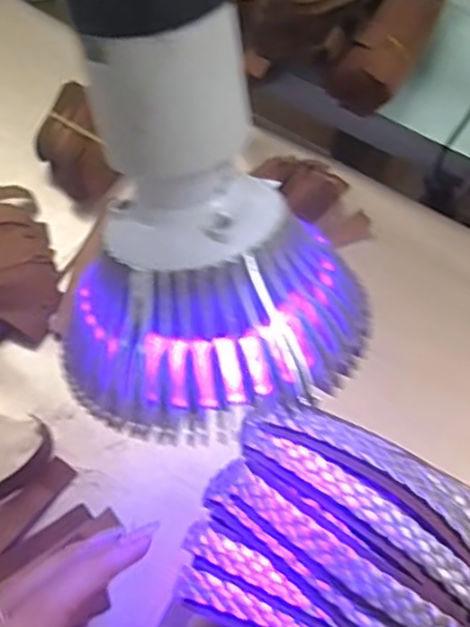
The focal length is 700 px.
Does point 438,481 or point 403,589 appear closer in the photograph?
point 403,589

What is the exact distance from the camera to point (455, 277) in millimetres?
520

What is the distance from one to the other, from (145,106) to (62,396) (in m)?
0.343

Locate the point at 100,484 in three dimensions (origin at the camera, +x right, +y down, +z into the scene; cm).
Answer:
(-8.4, 10.6, 44.6)

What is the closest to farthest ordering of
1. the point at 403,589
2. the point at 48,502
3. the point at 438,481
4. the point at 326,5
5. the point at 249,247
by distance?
the point at 249,247, the point at 403,589, the point at 438,481, the point at 48,502, the point at 326,5

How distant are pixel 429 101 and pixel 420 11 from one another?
0.234 ft

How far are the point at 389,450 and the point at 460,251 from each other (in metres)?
0.265

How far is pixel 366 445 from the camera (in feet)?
1.006

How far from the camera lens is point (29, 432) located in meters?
0.460

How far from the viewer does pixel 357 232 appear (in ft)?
1.722

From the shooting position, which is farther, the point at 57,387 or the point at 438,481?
the point at 57,387

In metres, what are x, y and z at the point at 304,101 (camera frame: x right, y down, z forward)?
(0.059, -0.180, 0.580)

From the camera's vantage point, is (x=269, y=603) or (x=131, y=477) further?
(x=131, y=477)

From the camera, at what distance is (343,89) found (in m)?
0.536

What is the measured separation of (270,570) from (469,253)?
0.320m

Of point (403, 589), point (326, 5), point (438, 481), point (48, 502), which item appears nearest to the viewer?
point (403, 589)

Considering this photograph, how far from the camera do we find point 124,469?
1.475 feet

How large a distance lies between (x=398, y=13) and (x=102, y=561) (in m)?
0.447

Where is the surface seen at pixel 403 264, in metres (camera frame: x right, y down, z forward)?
(0.127, -0.037, 0.524)

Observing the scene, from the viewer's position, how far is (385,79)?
1.675 ft

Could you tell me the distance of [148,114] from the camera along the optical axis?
5.99 inches

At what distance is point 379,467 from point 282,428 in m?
0.046

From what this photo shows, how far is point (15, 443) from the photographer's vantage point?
0.457 m
